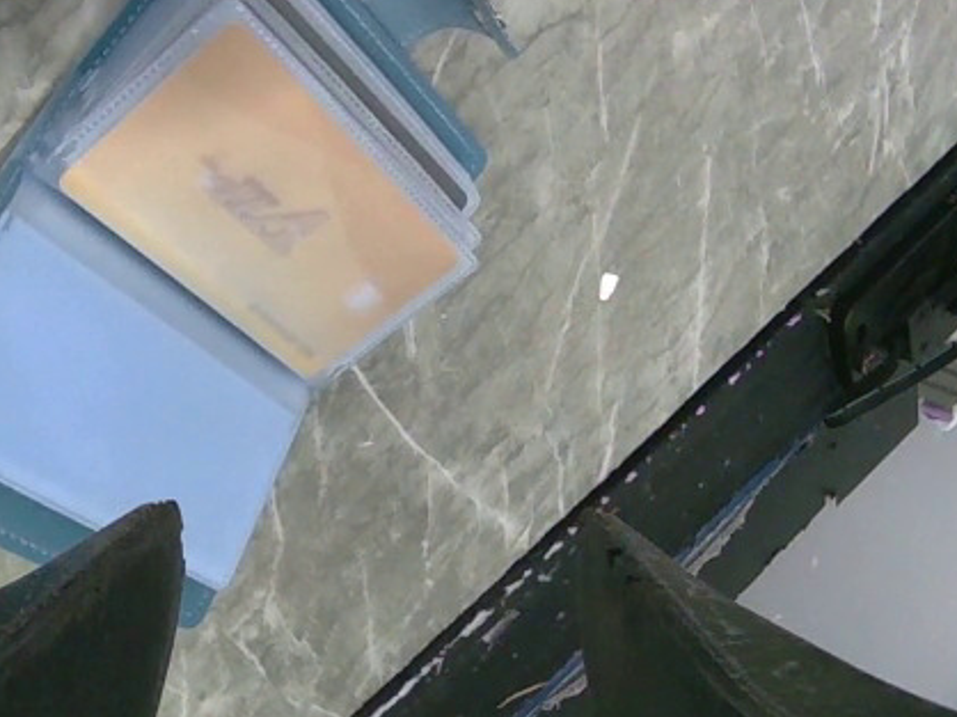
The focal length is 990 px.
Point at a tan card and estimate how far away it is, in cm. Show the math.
Location: (234, 182)
Opposite edges: (190, 287), (351, 135)
Size in pixels = √((351 − 190)² + (287 − 135)²) = 221 px
True size ≈ 5.3 cm
Distance from the camera = focal length × true size ÷ size in pixels = 990 × 5.3 ÷ 221 = 23.7 cm
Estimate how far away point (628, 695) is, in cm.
11.2
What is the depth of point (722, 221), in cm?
36.2
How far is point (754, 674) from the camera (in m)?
0.08
